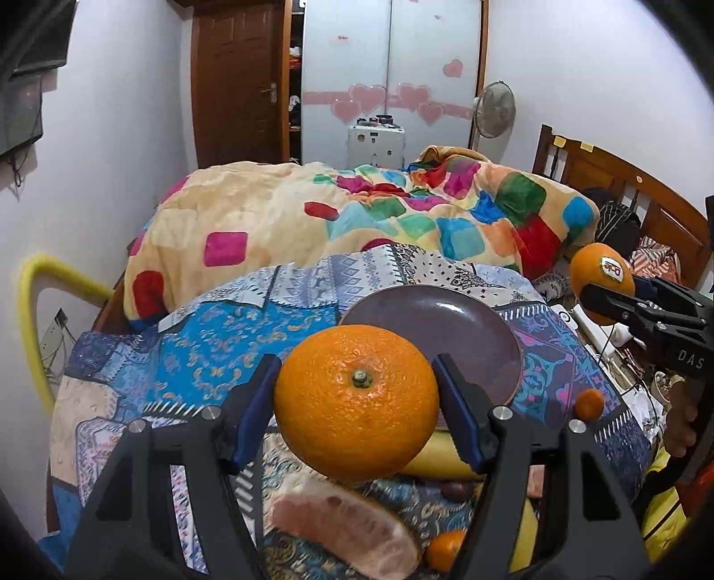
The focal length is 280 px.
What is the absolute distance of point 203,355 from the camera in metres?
0.256

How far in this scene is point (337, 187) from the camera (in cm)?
79.2

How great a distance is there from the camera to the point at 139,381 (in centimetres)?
33.3

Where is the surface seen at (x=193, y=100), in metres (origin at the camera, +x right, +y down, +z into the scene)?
(-1.495, -1.702, 1.715)

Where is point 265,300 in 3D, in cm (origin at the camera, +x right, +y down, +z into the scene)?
(-14.5, 1.9, 41.2)

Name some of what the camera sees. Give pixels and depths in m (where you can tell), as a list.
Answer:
- colourful quilt [357, 219]: 0.530 m
- wooden headboard [620, 189]
- purple plate [451, 323]: 0.305 m
- yellow padded rail [26, 303]
- pomelo wedge [343, 526]
- yellow banana-like fruit [437, 454]: 0.161 m

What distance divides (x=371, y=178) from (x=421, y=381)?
3.207 feet

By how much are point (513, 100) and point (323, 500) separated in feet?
6.862

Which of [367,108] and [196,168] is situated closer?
[367,108]

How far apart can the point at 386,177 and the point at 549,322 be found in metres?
0.829

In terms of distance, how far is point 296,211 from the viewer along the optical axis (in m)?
0.569

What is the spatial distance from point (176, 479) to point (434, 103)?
2.318 m

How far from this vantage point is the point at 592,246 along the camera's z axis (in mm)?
140

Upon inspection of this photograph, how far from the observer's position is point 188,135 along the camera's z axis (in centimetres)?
190.3

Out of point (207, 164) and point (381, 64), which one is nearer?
point (381, 64)

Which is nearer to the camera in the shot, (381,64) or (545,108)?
(545,108)

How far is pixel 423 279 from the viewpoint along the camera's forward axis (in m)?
0.455

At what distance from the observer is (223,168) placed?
725 mm
